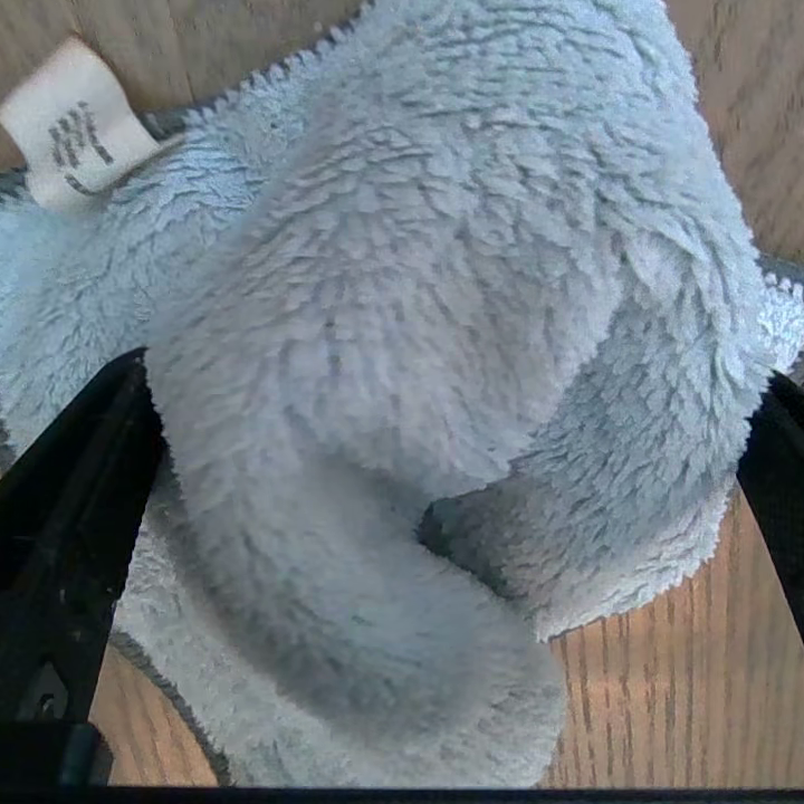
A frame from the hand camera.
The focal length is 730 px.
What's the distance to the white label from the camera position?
11.3 centimetres from the camera.

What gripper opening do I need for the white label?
My estimate is 2.0 centimetres.

